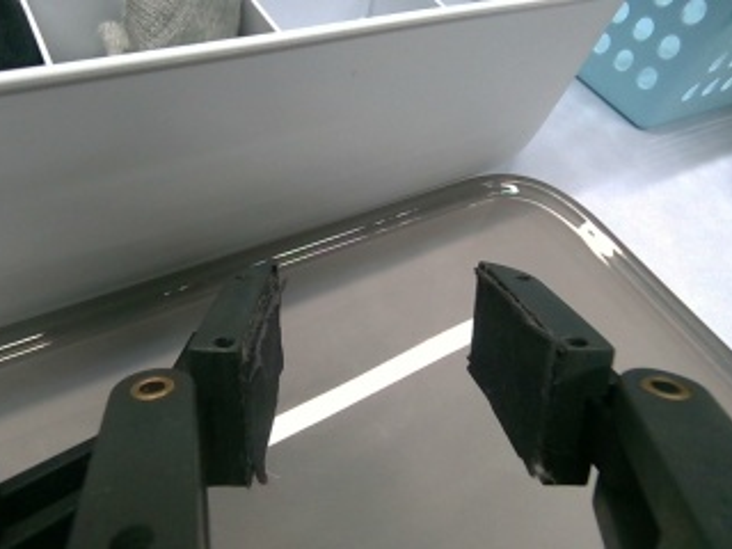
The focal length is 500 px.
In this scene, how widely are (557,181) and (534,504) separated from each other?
13.5 cm

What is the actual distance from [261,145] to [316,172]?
0.082ft

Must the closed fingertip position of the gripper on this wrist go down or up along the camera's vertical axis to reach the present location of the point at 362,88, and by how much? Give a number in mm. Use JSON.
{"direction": "up", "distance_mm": 54}

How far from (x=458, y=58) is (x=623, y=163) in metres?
0.136

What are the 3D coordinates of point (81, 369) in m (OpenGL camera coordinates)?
(-0.077, -0.026, -0.128)

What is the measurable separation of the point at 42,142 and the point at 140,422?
0.060 metres

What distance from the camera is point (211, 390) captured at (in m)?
0.076

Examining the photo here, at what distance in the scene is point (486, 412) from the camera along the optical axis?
0.479 feet

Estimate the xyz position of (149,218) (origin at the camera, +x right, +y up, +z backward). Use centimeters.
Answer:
(-5.4, 1.4, -12.0)

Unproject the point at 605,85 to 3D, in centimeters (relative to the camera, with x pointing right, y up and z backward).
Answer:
(11.9, 9.5, -25.7)

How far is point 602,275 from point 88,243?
17.0 centimetres

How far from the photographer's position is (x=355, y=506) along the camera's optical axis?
12.4cm

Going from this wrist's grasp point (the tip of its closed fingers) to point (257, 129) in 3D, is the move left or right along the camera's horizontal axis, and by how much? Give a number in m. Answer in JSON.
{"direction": "left", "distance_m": 0.027}

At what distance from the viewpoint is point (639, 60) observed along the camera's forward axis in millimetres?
239

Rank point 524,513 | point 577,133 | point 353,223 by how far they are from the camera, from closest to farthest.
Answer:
point 524,513 < point 353,223 < point 577,133

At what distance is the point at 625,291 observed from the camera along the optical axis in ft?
0.608

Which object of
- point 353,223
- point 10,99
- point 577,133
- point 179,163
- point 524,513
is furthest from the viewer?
point 577,133

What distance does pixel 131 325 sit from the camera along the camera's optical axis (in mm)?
138

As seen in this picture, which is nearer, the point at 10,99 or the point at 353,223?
the point at 10,99

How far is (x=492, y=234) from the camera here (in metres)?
0.188

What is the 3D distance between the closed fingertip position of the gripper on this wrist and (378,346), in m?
0.040

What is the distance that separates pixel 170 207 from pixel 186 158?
0.016 m

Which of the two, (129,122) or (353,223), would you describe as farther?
(353,223)

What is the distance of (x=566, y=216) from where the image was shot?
202 millimetres

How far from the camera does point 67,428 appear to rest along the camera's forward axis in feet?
0.389

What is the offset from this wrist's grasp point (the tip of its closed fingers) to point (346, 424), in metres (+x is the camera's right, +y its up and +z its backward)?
(-0.006, -0.033, -0.021)

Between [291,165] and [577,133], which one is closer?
[291,165]
